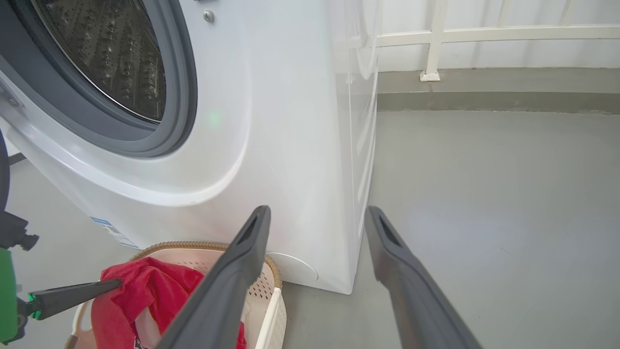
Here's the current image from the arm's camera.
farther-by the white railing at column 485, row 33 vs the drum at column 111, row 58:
0.328 metres
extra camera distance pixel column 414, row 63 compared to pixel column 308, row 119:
0.836 metres
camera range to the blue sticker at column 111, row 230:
0.563 metres
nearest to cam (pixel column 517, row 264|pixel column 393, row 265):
Pixel column 393, row 265
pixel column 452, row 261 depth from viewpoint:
0.481 metres
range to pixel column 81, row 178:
0.410 metres
